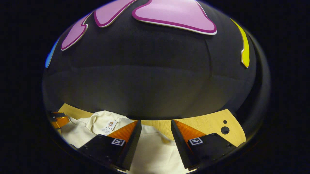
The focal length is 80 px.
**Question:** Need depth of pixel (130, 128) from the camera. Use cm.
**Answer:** About 10.3 centimetres.

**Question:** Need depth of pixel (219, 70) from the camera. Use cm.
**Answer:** About 13.9 centimetres.

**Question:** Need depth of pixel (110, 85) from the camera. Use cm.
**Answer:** About 15.4 centimetres.

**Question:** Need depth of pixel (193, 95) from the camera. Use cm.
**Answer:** About 19.1 centimetres.

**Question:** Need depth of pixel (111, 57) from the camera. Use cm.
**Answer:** About 11.1 centimetres.

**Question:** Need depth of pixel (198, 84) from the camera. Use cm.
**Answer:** About 16.4 centimetres.

